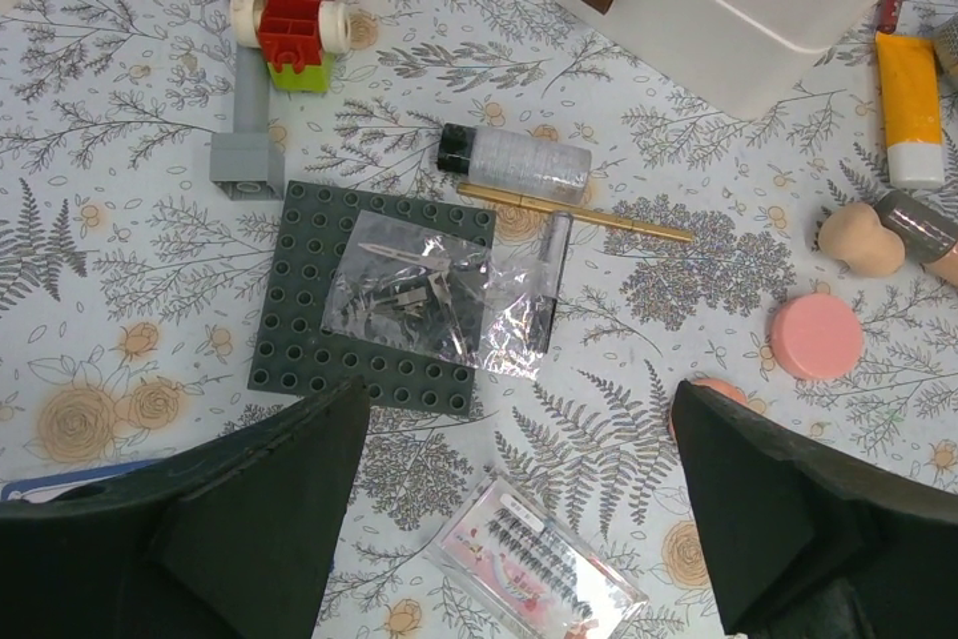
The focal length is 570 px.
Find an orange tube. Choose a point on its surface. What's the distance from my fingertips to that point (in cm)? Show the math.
Where the fingertips would meet: pixel (518, 398), depth ≈ 14.9 cm
Orange tube: pixel (910, 107), depth ≈ 39.2 cm
Ahead = object depth - fingertip depth = 39.2 - 14.9 = 24.3 cm
Right of the fingertips ≈ 26.8 cm
Down from the fingertips ≈ -17.0 cm
Total distance = √(ahead² + right² + down²) = √(24.3² + 26.8² + (-17.0)²) = 40.0 cm
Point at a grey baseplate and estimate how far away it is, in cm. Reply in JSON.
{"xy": [306, 333], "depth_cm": 32.7}
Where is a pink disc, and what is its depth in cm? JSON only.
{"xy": [816, 336], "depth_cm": 35.9}
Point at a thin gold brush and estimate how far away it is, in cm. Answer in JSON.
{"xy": [586, 213], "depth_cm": 36.8}
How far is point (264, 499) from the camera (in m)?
0.09
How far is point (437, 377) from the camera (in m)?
0.33
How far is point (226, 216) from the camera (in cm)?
34.6
